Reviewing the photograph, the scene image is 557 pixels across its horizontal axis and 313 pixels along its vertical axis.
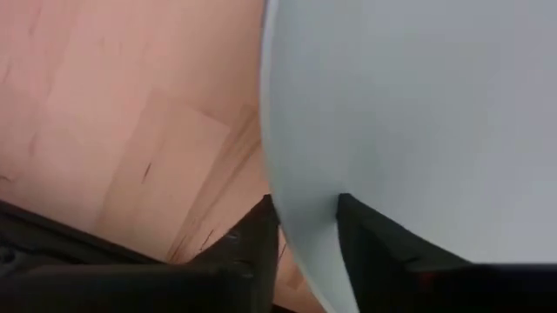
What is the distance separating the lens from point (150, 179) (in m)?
0.160

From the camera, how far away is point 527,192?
118 mm

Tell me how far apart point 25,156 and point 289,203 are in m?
0.148

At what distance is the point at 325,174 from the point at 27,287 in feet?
0.265

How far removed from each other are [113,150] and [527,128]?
0.642ft

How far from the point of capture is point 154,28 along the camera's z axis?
13.8 cm

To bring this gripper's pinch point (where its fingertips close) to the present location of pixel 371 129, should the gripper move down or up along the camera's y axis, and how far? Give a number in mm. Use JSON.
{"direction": "up", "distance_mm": 30}

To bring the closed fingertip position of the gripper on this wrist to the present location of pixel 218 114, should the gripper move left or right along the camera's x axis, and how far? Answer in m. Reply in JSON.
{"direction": "left", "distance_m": 0.045}

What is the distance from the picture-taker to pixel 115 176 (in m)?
0.157

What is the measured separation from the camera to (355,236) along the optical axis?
83 millimetres

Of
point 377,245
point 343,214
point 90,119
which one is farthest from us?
point 90,119

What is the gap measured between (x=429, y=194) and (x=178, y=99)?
128 millimetres

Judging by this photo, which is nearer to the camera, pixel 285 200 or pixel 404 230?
pixel 404 230

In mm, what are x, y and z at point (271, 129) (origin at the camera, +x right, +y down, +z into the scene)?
(-3, -10, 91)

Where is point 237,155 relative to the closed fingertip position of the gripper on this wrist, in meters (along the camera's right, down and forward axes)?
(-0.035, -0.021, 0.053)

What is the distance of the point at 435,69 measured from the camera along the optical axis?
10.3 centimetres

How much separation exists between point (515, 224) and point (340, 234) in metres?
0.082

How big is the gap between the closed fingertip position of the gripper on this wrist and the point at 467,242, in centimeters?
7.0

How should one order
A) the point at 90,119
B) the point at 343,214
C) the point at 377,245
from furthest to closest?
the point at 90,119 > the point at 343,214 > the point at 377,245

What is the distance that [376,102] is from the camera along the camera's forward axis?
0.101m

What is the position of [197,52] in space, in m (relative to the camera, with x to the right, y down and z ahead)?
(-0.042, -0.055, 0.144)

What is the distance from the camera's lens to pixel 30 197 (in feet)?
0.506

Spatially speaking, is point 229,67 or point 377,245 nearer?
point 377,245

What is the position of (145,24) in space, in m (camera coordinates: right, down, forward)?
(-0.066, -0.066, 0.137)

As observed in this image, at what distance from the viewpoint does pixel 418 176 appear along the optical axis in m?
0.109

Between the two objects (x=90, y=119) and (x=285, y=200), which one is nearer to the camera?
(x=285, y=200)

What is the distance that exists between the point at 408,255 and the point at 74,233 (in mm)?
173
